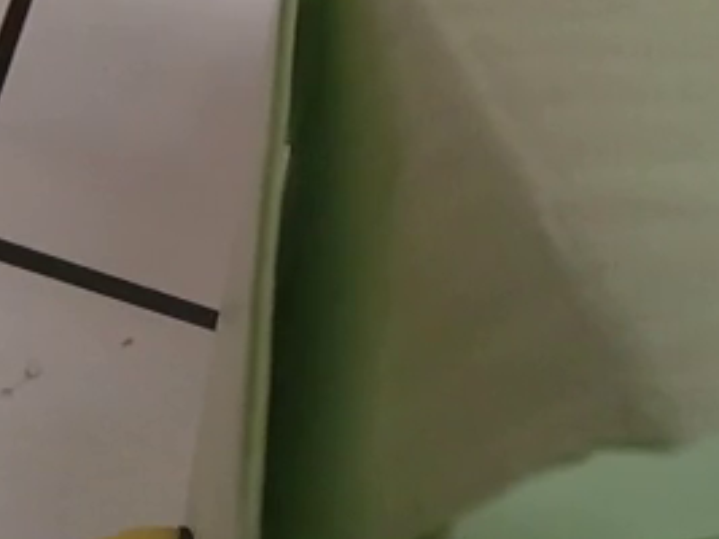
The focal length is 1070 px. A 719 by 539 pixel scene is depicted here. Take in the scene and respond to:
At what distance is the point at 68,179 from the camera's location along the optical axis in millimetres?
180

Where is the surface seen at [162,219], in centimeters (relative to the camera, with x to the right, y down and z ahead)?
(-3.5, -0.9, 18.6)

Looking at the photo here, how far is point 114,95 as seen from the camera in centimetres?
19.1

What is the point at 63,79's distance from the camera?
187 millimetres

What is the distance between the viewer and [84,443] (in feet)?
0.533

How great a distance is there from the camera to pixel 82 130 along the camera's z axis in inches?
7.29

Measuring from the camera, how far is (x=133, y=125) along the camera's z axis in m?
0.191

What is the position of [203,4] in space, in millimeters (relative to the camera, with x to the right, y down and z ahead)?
(-32, -54, 211)

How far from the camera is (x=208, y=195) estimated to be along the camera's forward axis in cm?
19.3

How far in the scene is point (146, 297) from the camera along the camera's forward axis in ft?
0.584

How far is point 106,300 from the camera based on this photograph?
17.4 centimetres
